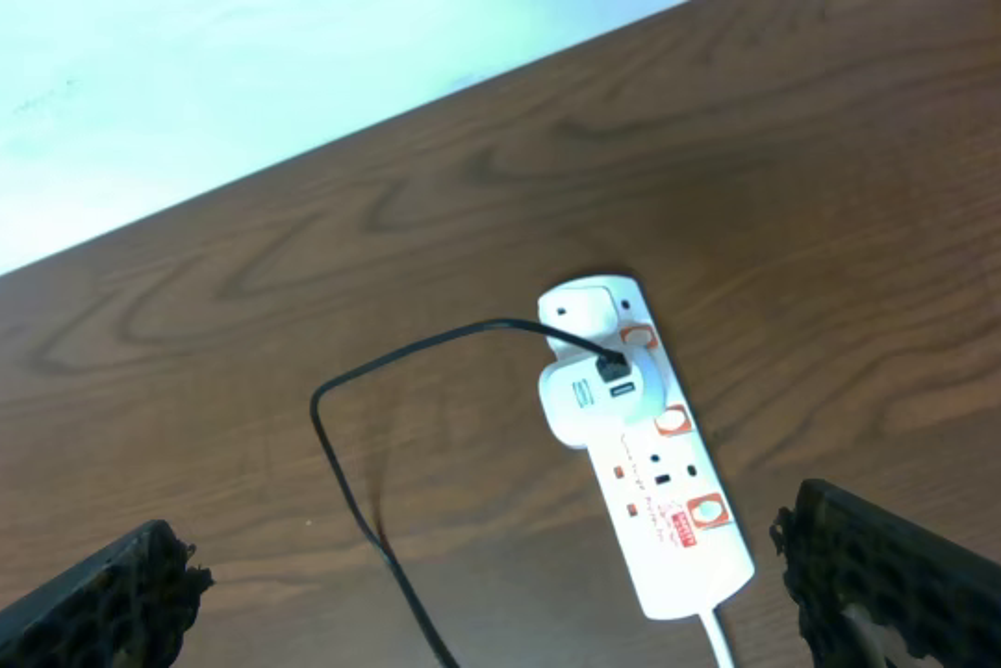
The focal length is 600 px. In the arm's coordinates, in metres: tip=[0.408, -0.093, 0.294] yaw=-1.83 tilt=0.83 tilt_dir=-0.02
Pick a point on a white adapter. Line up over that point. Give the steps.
White adapter: at (620, 411)
Where the gripper would land: (586, 564)
Gap right in the picture ≈ 0.028 m
Gap up in the picture ≈ 0.079 m
Picture right, in the arm's axes = (cos(yaw), sin(yaw)) = (cos(-1.83), sin(-1.83)) = (-0.256, -0.967)
Picture up, in the arm's axes = (-sin(yaw), cos(yaw)) = (0.967, -0.256)
Move = gap right * picture right + gap up * picture up = 0.028 * (-0.256, -0.967) + 0.079 * (0.967, -0.256) = (0.069, -0.047) m
Goal = tip + move = (0.408, -0.093) + (0.069, -0.047) = (0.477, -0.140) m
Distance to move = sqrt(0.069^2 + (-0.047)^2) = 0.083 m
Lined up already (within 0.02 m)? 0.083 >= 0.02, so no
